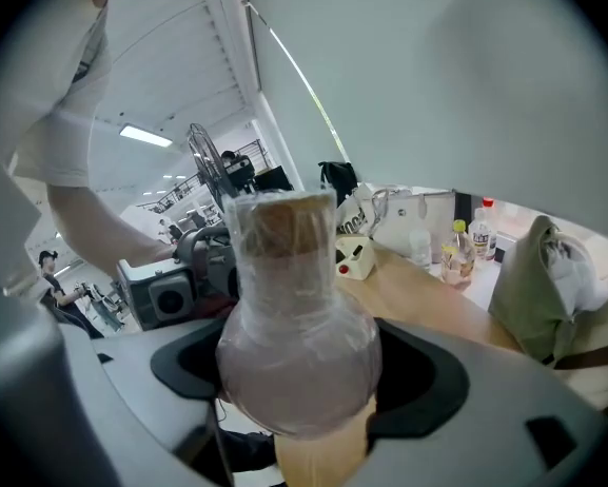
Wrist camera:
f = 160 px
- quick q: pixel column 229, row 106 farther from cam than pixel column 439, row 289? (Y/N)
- Y
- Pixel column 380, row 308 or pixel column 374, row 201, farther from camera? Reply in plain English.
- My answer is pixel column 374, row 201.
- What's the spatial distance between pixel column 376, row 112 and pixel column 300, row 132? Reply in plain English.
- About 137.0 cm apart.
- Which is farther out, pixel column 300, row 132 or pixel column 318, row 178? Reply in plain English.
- Pixel column 318, row 178 is further away.
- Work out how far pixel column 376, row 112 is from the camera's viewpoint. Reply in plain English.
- Depth: 55.1 cm.
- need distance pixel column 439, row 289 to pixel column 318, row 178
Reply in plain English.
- 186.3 cm or so.
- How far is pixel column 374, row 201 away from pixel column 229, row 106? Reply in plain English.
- 411.1 cm
